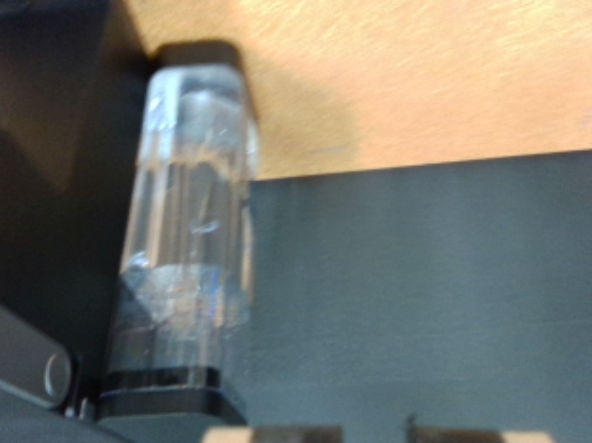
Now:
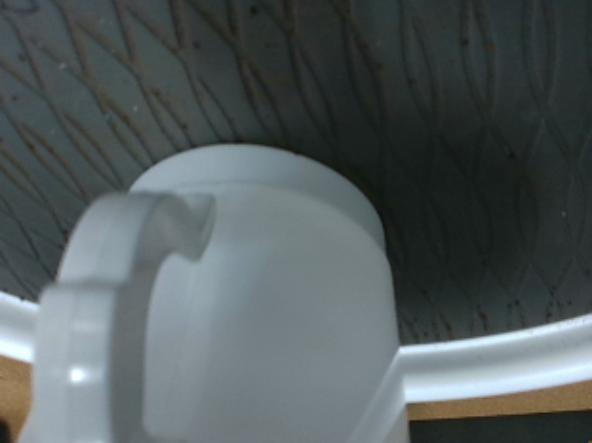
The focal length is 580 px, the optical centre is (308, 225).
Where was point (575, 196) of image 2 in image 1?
out of view
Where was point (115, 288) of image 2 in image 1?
moved
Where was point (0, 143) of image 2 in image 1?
out of view
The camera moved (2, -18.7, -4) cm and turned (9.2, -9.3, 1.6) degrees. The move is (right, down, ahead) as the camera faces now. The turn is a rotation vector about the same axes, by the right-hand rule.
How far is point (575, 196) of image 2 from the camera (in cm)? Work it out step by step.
Match in image 1: out of view, so can't triangulate
Estimated depth ≈ 12.4 cm
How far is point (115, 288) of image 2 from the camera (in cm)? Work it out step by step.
Match in image 1: it moved, so can't triangulate
Estimated depth ≈ 5.9 cm
